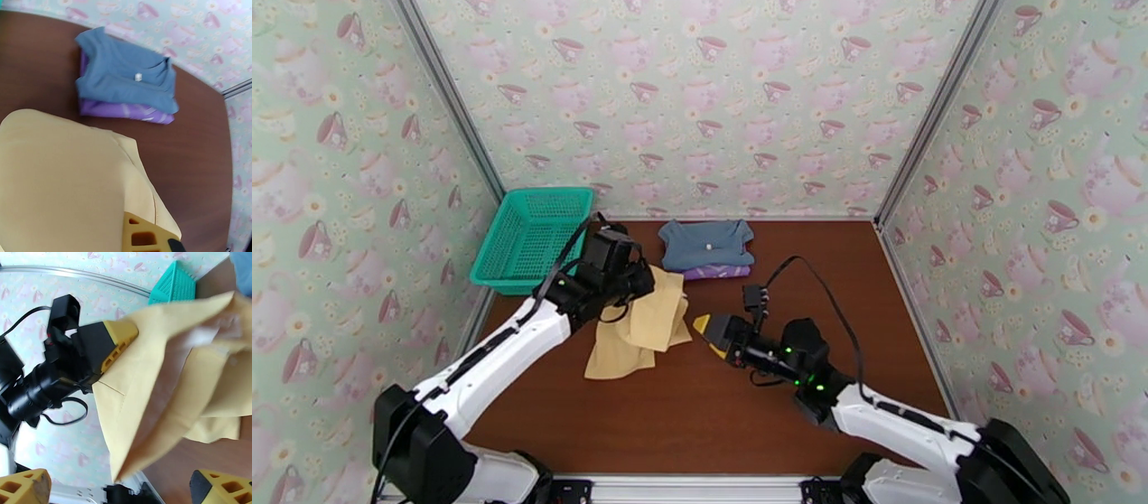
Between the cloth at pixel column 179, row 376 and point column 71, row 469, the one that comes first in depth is the cloth at pixel column 179, row 376.
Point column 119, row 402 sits 180 mm from the camera.
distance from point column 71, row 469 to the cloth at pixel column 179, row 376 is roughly 680 mm
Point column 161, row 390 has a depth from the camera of 149 mm.
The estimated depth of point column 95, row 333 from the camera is 181 mm.
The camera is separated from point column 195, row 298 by 512 mm.
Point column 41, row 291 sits 634 mm from the camera.
